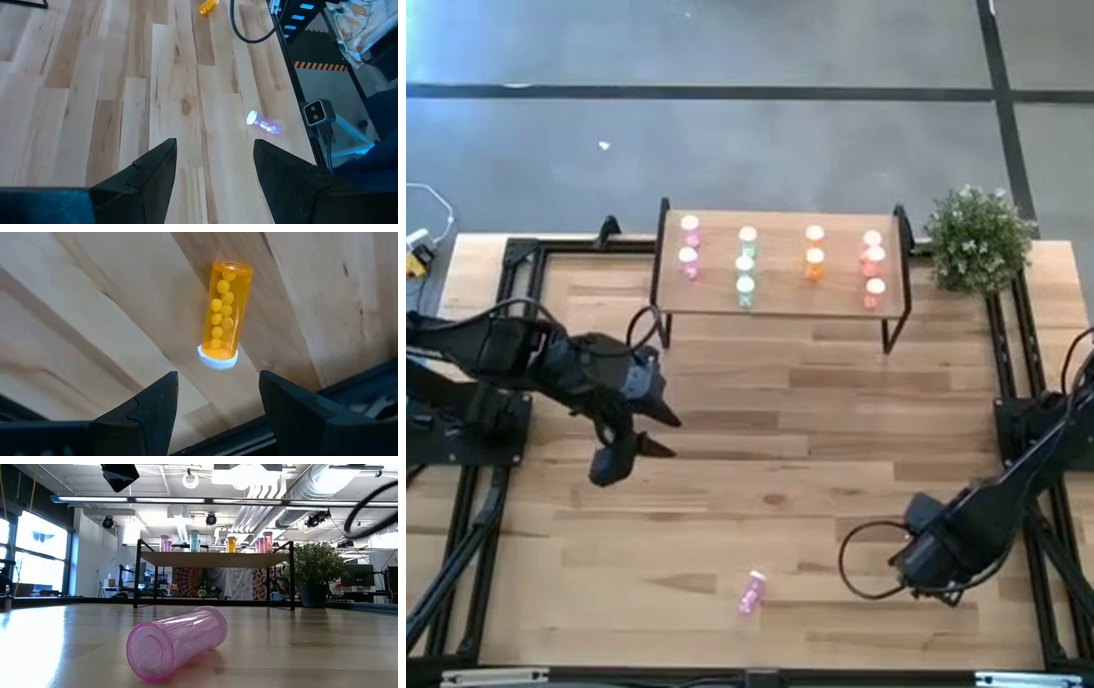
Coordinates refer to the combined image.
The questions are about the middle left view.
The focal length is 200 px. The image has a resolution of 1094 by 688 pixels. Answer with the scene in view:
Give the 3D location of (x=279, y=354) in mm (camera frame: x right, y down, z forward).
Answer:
(64, 8, 167)

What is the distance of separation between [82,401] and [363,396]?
10.07 inches

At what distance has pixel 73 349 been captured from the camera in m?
0.146

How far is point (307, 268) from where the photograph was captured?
0.128 meters

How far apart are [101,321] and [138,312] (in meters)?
0.026

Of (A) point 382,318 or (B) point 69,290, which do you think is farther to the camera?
(A) point 382,318

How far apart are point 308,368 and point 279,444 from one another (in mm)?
115

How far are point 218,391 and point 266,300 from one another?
93mm

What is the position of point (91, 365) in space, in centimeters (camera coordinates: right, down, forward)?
(-8.7, 1.7, 15.6)

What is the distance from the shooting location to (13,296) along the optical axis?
0.396ft

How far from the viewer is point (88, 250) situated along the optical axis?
111mm

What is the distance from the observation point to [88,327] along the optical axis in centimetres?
13.7

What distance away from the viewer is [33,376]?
0.514 feet

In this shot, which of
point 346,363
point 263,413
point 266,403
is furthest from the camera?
point 263,413

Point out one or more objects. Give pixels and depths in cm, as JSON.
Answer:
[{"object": "orange bottle", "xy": [222, 315], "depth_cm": 13.2}]

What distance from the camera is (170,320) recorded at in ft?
0.461

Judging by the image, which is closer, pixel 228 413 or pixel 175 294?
pixel 175 294

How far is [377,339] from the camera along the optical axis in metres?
0.168
